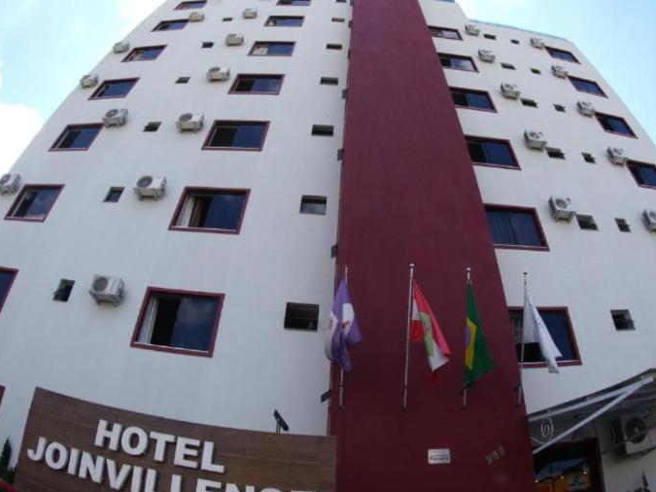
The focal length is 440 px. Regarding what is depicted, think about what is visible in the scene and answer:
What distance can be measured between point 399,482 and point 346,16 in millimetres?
20215

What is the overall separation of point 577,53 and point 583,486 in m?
22.2

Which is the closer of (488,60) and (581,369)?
(581,369)

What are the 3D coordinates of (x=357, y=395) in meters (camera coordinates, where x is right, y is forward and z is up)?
(0.61, 8.79, -2.95)

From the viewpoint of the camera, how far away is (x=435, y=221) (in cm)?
1088

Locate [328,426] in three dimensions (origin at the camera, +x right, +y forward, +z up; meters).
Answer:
(0.03, 8.96, -3.61)

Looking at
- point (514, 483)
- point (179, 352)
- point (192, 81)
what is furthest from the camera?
point (192, 81)

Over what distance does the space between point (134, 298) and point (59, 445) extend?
13.5ft

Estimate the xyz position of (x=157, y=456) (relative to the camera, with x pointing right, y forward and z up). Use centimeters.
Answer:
(-280, 759, -349)

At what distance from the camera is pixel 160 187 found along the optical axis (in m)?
13.1

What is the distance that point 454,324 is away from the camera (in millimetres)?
9689

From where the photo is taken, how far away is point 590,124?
17.9 m

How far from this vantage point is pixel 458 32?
2203 centimetres

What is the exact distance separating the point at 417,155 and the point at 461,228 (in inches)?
101

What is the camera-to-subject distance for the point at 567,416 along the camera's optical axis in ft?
31.7

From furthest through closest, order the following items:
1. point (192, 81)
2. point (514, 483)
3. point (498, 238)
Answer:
point (192, 81) → point (498, 238) → point (514, 483)

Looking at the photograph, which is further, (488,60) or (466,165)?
(488,60)

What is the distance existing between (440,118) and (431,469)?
963cm

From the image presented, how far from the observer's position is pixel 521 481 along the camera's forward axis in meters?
8.52

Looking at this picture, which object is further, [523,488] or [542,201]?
[542,201]

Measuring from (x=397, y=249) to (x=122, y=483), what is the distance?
271 inches

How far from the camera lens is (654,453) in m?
11.0

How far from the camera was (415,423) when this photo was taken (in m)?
8.61
